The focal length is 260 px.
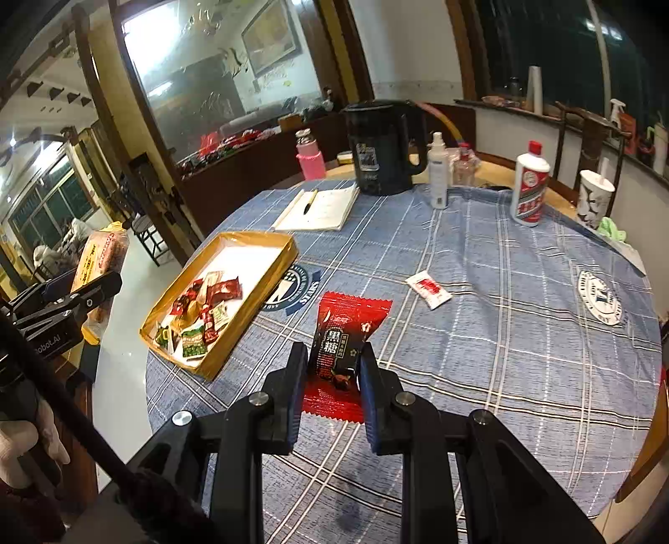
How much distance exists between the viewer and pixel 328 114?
1.510 m

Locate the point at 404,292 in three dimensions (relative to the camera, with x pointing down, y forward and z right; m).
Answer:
(0.015, 0.390, 0.113)

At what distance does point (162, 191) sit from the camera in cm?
124.5

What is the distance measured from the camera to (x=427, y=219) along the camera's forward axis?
19.58 inches

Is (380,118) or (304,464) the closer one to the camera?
(304,464)

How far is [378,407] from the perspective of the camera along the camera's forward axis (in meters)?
0.074

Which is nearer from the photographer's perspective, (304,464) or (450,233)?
(304,464)

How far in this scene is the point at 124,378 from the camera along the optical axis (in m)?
1.348

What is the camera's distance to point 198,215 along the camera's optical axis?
1.407 meters

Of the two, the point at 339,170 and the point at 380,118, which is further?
the point at 339,170

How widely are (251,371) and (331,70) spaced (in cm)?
185.8

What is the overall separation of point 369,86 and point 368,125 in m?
1.461

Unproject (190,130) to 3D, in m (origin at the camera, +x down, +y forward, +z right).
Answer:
(-0.934, 1.206, -0.868)

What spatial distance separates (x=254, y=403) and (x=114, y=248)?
0.566 ft

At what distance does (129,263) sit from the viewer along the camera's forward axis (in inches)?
105.78

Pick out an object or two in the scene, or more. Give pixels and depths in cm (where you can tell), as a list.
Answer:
- black kettle [381, 146]: 53.2 cm
- pen [308, 207]: 64.4 cm
- tray [251, 293]: 40.7 cm
- white liquor bottle [529, 184]: 36.8 cm
- paper cup [594, 198]
- white spray bottle [438, 175]: 47.5 cm

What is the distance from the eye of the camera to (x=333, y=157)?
1.710 meters

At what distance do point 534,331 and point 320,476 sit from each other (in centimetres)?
33.9
